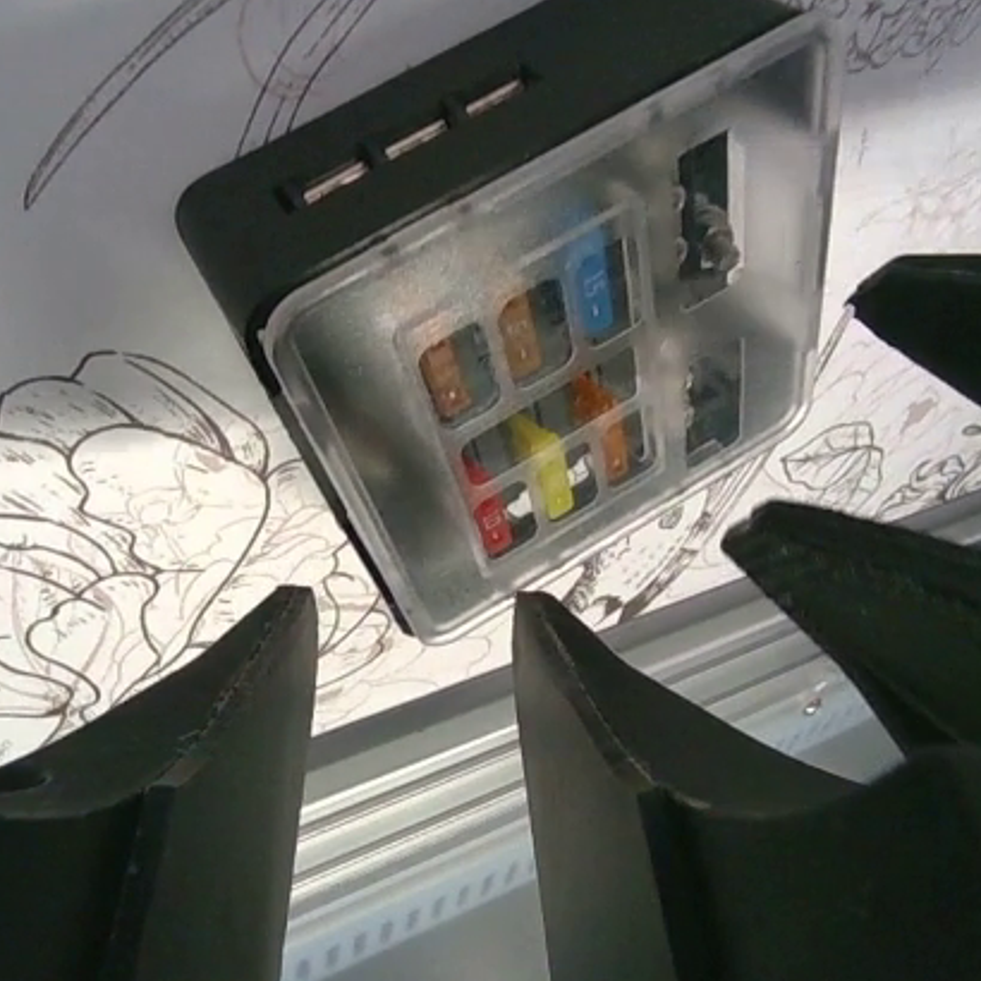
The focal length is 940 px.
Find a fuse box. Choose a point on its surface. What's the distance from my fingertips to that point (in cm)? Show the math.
Where the fingertips would meet: at (383, 607), depth ≈ 15.0 cm
Fuse box: at (513, 285), depth ≈ 12.5 cm
Ahead = object depth − fingertip depth = 12.5 − 15.0 = -2.5 cm
Right of the fingertips ≈ 1.8 cm
Down from the fingertips ≈ -4.6 cm
Straight-line distance = √(ahead² + right² + down²) = √((-2.5)² + 1.8² + (-4.6)²) = 5.5 cm
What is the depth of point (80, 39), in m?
0.115
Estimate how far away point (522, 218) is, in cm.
11.9
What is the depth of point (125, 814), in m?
0.060
